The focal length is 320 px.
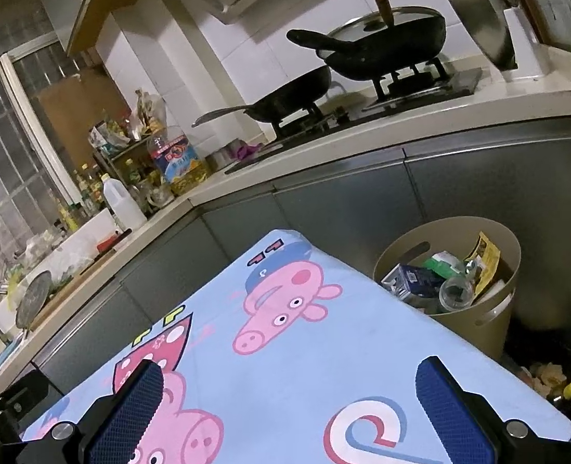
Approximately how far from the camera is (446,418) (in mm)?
78

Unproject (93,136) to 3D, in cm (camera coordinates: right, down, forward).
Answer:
(-84.1, -45.4, 119.8)

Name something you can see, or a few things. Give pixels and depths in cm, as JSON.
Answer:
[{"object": "beige round trash bin", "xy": [479, 323], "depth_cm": 30.9}, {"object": "cloth", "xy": [287, 404], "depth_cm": 28.4}]

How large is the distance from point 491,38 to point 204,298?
72.3cm

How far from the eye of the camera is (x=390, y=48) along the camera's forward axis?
55.7 centimetres

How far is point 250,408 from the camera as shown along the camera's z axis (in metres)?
0.300

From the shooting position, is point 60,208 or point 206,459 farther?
point 60,208

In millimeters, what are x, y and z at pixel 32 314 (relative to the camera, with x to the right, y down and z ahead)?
(-944, 267, 885)

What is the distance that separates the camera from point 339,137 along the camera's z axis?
2.042 ft

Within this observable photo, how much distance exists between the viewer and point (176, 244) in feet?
3.381

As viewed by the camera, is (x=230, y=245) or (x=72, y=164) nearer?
(x=230, y=245)

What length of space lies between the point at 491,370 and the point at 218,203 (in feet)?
2.984

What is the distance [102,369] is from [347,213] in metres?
0.644

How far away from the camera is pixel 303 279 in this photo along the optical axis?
1.516 feet

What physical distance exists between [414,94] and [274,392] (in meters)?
0.635

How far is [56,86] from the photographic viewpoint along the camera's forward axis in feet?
4.198

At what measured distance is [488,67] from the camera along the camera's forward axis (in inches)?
26.98
